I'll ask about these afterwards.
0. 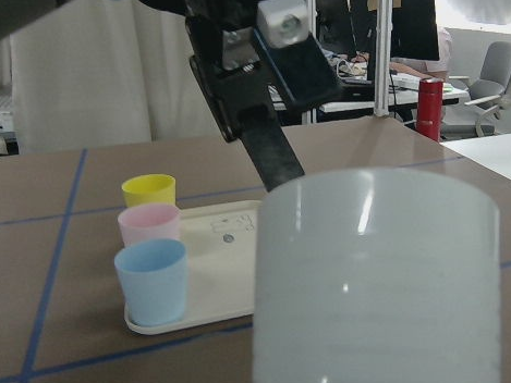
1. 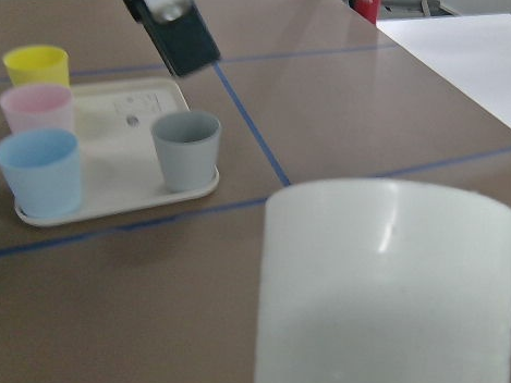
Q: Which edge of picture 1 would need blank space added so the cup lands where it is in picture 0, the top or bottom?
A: top
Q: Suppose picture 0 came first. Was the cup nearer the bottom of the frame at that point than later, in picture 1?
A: yes
